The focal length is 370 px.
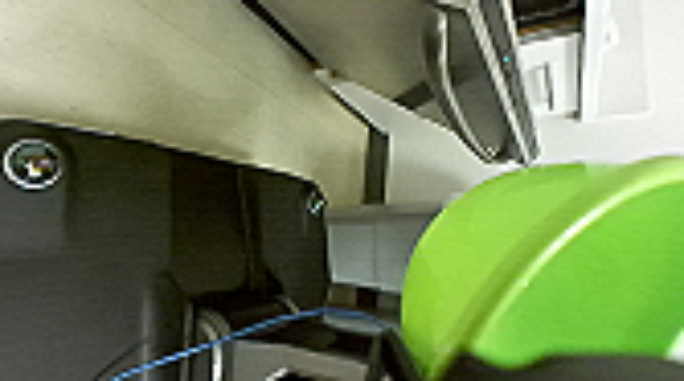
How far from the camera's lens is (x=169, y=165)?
559 mm

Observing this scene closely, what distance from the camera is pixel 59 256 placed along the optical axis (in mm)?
438

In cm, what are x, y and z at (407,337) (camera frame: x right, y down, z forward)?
(2.3, 5.1, 12.8)

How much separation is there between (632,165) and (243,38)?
1.164 meters

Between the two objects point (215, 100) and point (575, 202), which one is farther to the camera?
point (215, 100)

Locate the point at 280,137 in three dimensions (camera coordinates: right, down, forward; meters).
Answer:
(-0.204, -0.177, 1.235)

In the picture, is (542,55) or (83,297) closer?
(83,297)

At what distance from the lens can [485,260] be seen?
0.360ft

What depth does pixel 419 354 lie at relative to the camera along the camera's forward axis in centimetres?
11.6

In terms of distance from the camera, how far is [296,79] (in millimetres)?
1320

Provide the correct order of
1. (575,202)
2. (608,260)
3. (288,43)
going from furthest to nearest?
(288,43), (608,260), (575,202)

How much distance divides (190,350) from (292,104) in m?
0.964

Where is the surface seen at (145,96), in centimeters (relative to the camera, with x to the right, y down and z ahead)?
(-44.5, -21.4, 84.4)

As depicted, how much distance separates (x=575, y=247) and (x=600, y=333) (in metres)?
0.038

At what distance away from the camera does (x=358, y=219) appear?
110.6 centimetres

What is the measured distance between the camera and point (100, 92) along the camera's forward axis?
2.515 ft

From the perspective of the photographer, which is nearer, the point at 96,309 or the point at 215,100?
the point at 96,309

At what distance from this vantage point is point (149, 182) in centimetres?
53.2

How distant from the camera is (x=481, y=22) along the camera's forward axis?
59.2 centimetres

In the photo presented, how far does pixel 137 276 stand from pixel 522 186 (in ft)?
1.683

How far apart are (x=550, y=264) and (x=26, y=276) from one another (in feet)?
1.669

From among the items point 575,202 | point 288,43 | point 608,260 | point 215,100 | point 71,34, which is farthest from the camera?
point 288,43

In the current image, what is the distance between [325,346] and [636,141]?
4.439 ft
